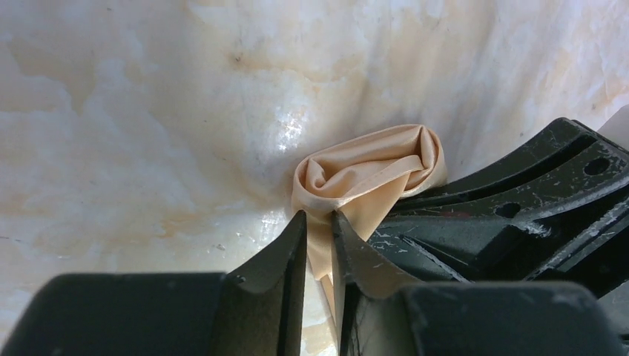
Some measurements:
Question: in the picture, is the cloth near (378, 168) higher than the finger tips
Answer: Yes.

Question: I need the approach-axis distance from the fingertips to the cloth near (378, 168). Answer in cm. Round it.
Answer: Something like 2 centimeters.

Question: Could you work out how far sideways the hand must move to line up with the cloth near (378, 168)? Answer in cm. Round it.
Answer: 3 centimeters right or so.

